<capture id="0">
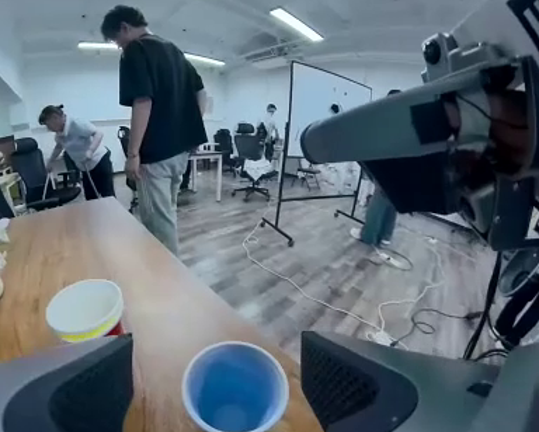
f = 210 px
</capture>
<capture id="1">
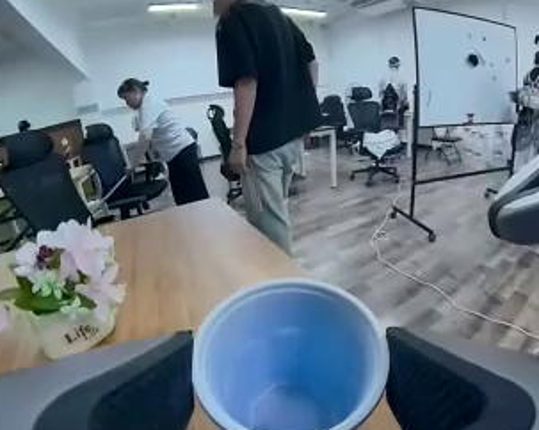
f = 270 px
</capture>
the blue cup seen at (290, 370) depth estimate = 0.3 feet.
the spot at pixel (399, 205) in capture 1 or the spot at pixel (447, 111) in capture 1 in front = The spot at pixel (447, 111) in capture 1.
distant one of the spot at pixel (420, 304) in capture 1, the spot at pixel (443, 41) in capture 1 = The spot at pixel (443, 41) in capture 1.
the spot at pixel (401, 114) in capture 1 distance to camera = 11.4 feet.
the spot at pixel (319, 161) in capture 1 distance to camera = 16.1 feet.
